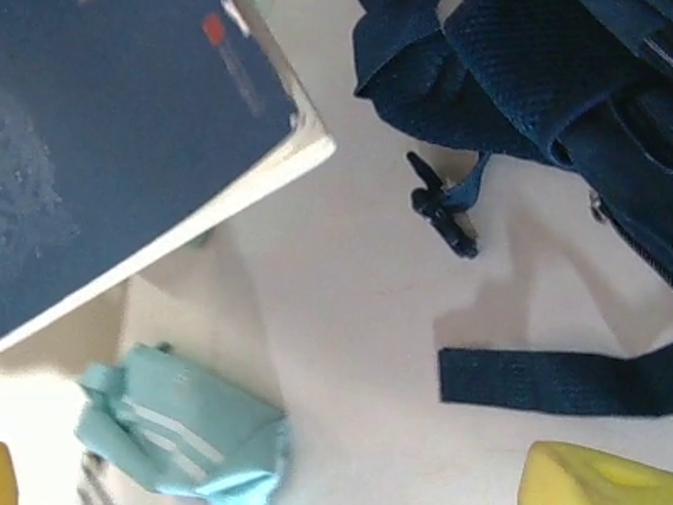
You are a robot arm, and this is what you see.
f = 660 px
Could you figure out which of the spot at [169, 208] and the spot at [275, 388] is farther away?
spot at [275, 388]
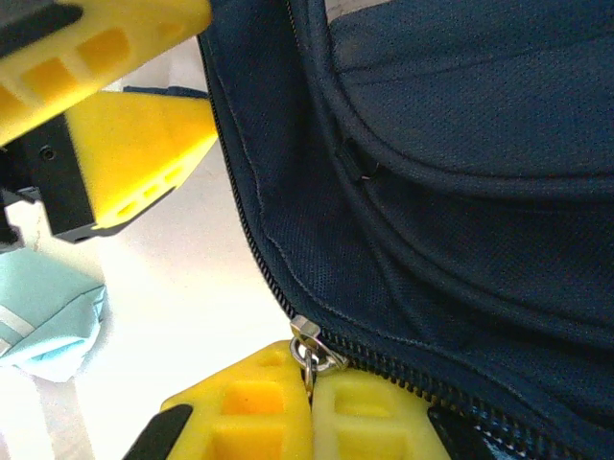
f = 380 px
Could you figure out which of the spot at [290, 80] and the spot at [518, 117] is farther away?
spot at [290, 80]
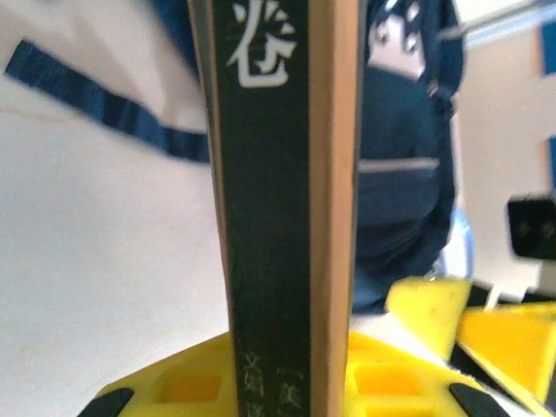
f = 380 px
Could you figure out which of the spot at [111, 55] and the spot at [538, 132] is farther away?
spot at [538, 132]
